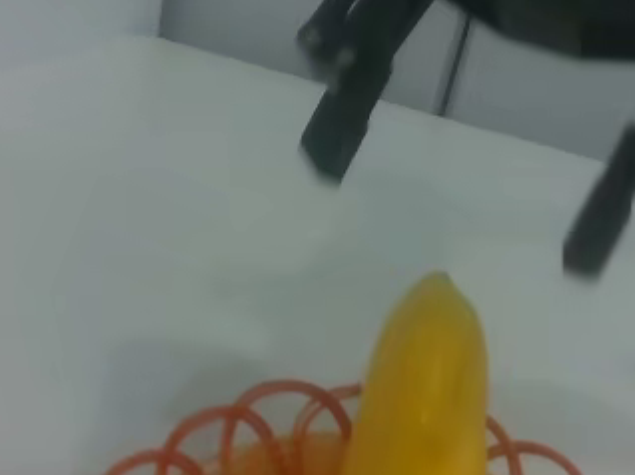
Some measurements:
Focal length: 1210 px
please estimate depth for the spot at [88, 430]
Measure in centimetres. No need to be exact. 42 cm or so.
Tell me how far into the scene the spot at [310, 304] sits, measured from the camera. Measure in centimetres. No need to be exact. I'd say 56 cm.
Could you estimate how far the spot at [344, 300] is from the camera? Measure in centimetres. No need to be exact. It's about 57 cm away.
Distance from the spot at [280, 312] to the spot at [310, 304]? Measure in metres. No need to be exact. They're about 0.02 m apart.
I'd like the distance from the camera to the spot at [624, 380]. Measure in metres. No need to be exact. Maybe 0.55 m.
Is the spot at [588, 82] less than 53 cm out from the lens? no
